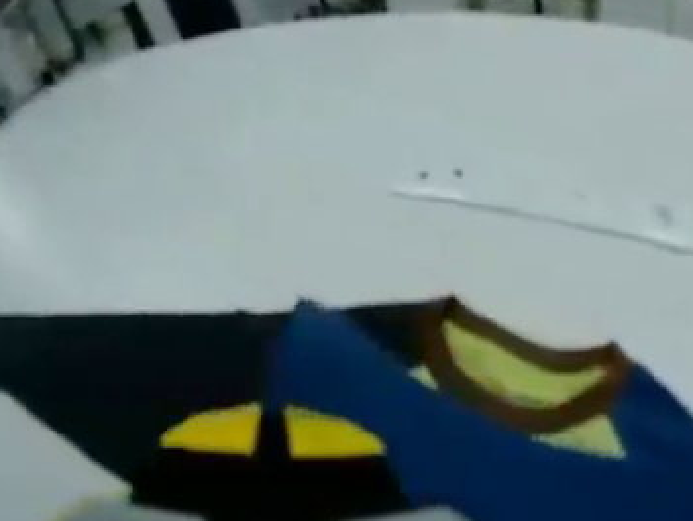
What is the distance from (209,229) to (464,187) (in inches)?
9.57

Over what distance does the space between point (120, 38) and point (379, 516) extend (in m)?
5.681

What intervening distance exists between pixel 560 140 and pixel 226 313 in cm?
36.3

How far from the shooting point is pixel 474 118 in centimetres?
43.4

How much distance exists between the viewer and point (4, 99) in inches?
139.20

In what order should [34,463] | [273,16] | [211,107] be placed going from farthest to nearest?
[273,16]
[211,107]
[34,463]

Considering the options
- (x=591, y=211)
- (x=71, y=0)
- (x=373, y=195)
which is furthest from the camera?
(x=71, y=0)

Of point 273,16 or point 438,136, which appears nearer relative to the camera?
point 438,136

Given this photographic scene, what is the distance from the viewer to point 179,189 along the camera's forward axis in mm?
444

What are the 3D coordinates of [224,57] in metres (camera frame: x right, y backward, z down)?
(-0.264, -0.824, -0.460)

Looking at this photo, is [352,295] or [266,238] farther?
[266,238]

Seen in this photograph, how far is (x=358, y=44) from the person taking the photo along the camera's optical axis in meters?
0.694

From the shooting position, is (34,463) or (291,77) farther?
(291,77)

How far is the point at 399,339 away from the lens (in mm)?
259

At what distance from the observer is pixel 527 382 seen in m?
0.218

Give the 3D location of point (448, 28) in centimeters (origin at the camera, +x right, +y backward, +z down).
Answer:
(21.4, -68.1, -42.7)

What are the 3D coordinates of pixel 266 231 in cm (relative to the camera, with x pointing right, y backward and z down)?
(-7.2, -36.3, -2.6)

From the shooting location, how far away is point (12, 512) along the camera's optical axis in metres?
0.184

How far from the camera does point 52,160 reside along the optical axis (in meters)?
0.631

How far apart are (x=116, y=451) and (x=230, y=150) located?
0.379m

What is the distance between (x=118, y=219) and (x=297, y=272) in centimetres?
25.4

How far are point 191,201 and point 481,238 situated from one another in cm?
29.9

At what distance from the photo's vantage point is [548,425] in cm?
19.6
